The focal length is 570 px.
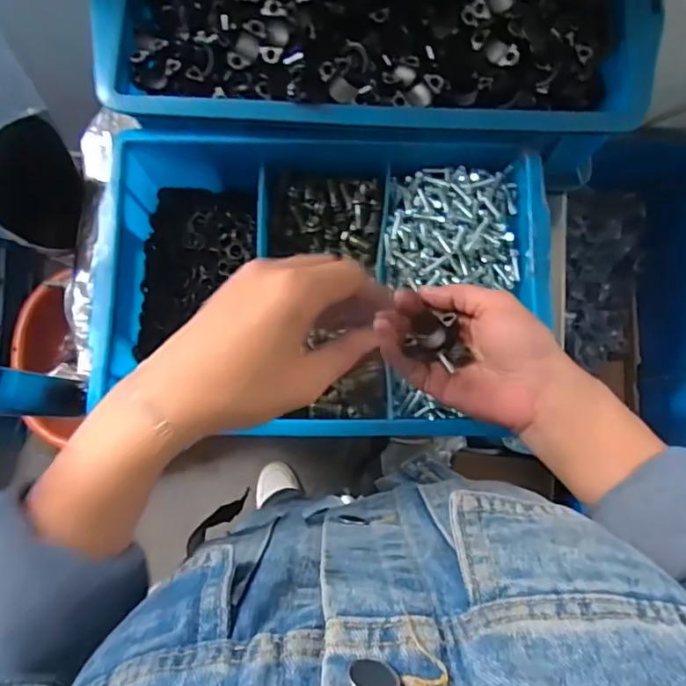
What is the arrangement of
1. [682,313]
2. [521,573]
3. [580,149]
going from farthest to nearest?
[682,313], [580,149], [521,573]

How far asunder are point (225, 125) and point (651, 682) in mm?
456

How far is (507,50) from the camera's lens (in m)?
0.448

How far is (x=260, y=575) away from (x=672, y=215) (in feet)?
4.272

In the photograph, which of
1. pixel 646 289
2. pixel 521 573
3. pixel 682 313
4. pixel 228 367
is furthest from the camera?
pixel 646 289

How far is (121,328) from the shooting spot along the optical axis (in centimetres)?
44.3

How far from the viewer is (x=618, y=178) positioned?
124.9cm

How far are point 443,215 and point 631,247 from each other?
3.439 ft

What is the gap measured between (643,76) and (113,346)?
1.479ft

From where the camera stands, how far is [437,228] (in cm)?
47.7

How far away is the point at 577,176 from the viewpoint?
528mm

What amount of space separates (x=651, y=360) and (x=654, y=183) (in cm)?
39.2

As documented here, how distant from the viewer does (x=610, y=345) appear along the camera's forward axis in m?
1.399

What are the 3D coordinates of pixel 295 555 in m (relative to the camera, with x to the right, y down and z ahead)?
(-0.022, 0.097, 0.261)

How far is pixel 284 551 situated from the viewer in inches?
10.33

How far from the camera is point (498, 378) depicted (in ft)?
1.200

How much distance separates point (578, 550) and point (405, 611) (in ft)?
0.230

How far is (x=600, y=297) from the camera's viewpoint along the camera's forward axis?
1377 millimetres

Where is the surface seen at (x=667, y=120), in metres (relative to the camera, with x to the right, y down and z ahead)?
(0.643, -0.441, 1.131)

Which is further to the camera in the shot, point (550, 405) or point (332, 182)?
point (332, 182)

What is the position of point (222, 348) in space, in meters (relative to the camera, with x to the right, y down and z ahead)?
(-0.055, 0.003, 0.261)

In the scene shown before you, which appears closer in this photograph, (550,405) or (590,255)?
(550,405)

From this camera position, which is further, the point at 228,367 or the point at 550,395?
the point at 550,395
